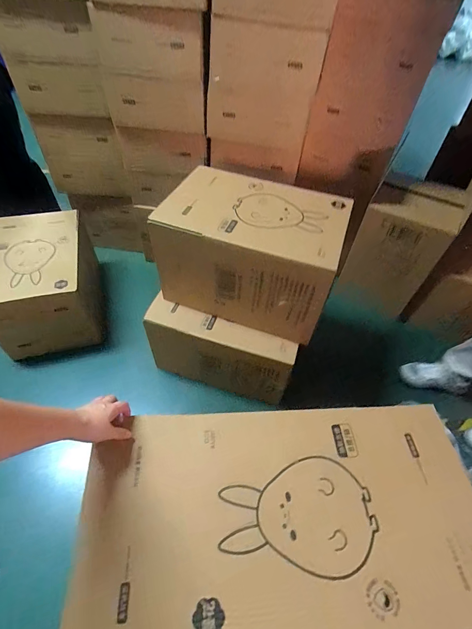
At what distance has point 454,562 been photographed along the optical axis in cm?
51.2

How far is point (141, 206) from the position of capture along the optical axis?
1464 mm

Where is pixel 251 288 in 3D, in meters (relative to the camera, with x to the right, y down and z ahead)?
(0.046, -0.077, 0.934)

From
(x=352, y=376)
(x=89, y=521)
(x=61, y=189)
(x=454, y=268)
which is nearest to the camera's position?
(x=89, y=521)

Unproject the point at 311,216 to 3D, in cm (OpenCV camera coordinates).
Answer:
(21.4, -27.8, 90.1)

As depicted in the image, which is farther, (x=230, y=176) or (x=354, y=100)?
(x=354, y=100)

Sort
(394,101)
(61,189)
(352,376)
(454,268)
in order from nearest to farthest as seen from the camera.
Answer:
(394,101), (454,268), (61,189), (352,376)

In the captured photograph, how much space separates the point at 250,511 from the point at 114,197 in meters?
1.382

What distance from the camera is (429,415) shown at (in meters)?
0.648

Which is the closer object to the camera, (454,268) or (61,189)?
(454,268)

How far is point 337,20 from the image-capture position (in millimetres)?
902

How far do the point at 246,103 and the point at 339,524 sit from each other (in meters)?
1.225

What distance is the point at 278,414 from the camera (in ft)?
2.104

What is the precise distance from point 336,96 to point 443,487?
3.953 feet

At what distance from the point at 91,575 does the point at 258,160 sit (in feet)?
4.499

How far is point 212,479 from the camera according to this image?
1.880ft

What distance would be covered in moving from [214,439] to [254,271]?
18.10 inches

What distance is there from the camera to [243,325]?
3.428 ft

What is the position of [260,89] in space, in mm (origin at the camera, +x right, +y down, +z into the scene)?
(82, -747, 1054)

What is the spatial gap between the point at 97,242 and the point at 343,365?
57.47 inches

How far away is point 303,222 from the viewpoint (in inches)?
34.68

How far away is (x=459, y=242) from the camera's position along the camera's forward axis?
117.4 centimetres
